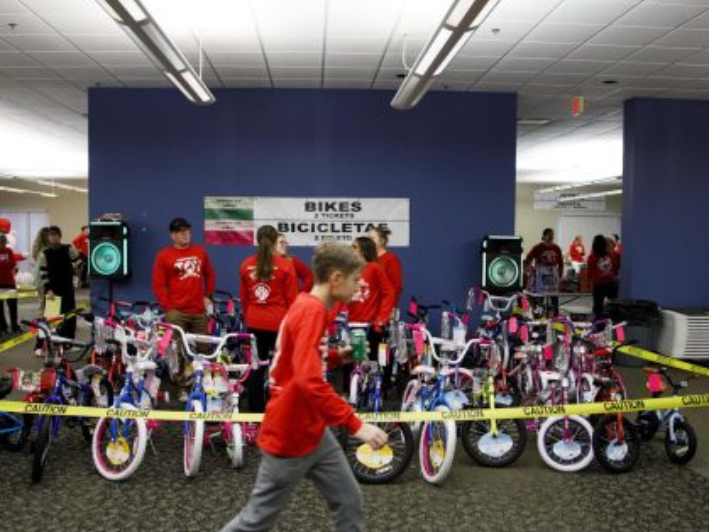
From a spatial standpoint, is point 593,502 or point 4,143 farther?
point 4,143

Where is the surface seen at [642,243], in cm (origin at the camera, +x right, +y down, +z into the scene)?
(339, -26, 768)

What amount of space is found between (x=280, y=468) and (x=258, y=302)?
2.55m

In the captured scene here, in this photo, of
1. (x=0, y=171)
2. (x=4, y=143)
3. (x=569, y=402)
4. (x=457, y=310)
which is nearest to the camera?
(x=569, y=402)

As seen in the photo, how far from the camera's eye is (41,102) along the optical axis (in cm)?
797

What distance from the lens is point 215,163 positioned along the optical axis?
7.26 meters

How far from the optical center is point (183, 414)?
3410 millimetres

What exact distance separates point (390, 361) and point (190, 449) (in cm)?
203

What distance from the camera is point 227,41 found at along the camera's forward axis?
217 inches

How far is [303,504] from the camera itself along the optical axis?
3.30 metres

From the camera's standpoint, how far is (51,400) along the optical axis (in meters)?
3.76

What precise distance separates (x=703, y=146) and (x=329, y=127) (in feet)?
14.6

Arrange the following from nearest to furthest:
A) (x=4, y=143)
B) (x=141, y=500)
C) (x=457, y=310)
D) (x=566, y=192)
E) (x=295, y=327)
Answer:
(x=295, y=327) → (x=141, y=500) → (x=457, y=310) → (x=4, y=143) → (x=566, y=192)

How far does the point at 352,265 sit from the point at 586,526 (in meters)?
2.03

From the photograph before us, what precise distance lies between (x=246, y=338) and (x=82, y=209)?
17561 millimetres

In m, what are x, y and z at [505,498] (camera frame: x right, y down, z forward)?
(0.82, 1.27, 3.47)

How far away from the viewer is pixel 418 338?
410 centimetres

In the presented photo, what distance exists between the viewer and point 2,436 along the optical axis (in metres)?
3.91

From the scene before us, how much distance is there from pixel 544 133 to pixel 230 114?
17.9 feet

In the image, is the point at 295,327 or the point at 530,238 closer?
the point at 295,327

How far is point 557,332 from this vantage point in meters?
4.63

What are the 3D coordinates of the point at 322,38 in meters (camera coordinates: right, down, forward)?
(-0.27, -1.91, 5.43)

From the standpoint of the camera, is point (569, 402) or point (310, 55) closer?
point (569, 402)
